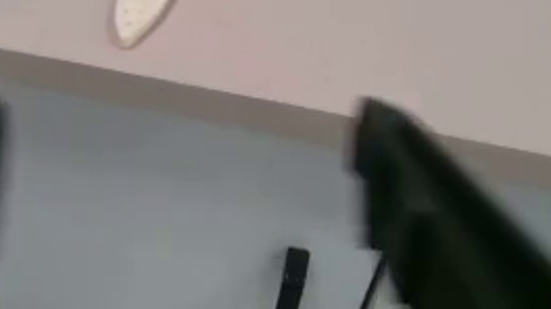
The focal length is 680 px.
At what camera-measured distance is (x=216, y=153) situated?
1.094ft

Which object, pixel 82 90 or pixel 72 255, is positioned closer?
pixel 82 90

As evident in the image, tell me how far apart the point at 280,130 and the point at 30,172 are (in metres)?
0.15

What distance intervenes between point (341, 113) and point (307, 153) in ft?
0.14

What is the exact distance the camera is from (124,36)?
11.54 inches

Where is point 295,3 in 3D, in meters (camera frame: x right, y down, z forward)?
(0.009, -0.076, 0.349)

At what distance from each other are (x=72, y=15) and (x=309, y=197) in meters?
0.15

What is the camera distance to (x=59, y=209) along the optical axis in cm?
37.5

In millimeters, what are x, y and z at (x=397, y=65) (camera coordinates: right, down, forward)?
(52, -40, 319)

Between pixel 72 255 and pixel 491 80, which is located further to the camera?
pixel 72 255

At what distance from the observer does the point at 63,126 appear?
13.01 inches

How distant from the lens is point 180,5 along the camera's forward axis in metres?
0.33

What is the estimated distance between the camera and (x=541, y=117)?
0.31 m

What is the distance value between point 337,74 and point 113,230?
0.530 feet

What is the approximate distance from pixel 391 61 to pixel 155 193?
13.6 cm

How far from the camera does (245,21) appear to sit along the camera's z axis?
328 millimetres

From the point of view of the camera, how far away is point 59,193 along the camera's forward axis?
366 millimetres

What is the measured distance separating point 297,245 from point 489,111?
12.2cm

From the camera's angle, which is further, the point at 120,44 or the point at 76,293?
the point at 76,293

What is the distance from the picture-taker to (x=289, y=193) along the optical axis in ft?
1.14

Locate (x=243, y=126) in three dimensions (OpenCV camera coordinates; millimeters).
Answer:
(-15, -12, 301)
